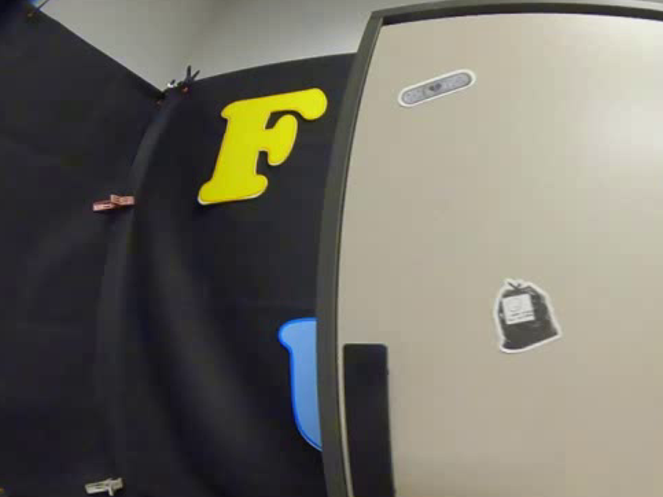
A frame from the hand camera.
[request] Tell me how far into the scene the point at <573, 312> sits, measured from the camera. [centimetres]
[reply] 25.7
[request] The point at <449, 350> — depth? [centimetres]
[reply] 28.8
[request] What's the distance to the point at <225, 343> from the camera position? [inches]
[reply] 34.5
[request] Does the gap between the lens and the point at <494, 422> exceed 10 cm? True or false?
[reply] true
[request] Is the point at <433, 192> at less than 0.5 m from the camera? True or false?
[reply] true
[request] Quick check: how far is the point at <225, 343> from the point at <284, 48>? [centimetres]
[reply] 85.1
